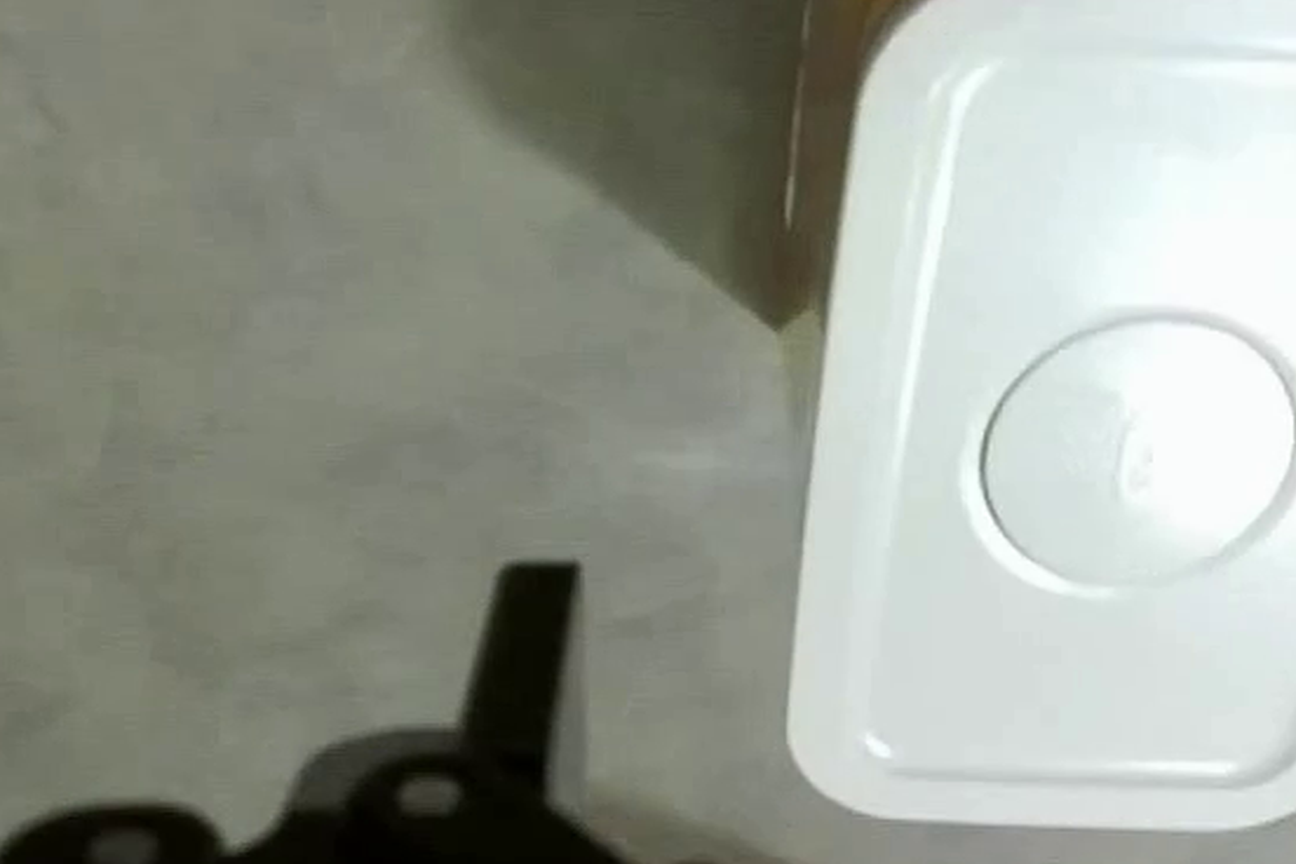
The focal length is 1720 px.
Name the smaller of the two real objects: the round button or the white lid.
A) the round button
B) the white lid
A
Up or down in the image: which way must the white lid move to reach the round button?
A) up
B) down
B
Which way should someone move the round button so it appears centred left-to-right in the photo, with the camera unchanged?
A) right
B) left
B
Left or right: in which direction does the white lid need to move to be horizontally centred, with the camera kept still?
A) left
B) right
A
